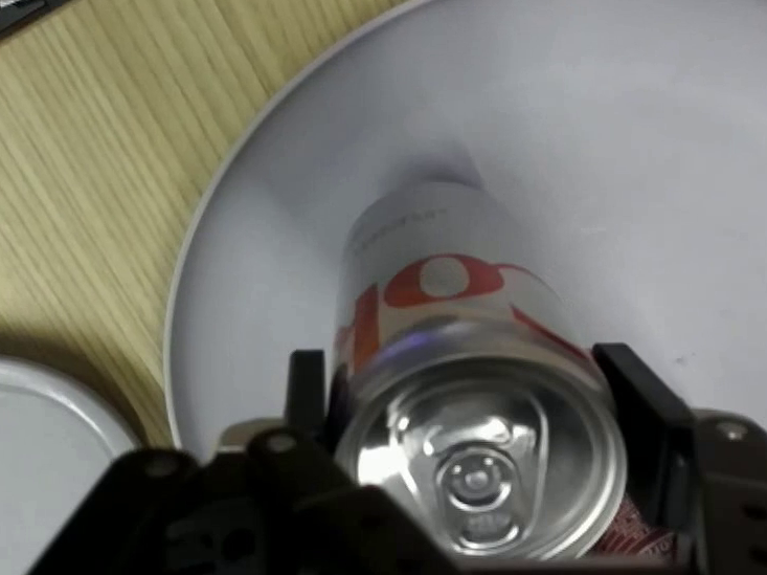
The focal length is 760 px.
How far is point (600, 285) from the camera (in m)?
0.253
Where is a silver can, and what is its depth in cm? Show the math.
Position in the image: (473, 408)
Opposite edges: (336, 367), (598, 372)
Span in pixels = √((598 − 336)² + (372 − 367)²) = 262 px
Real span ≈ 5.0 cm
Distance = focal length × real span ÷ span in pixels = 760 × 5.0 ÷ 262 = 14.5 cm
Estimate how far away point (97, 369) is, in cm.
28.1
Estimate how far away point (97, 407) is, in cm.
27.1
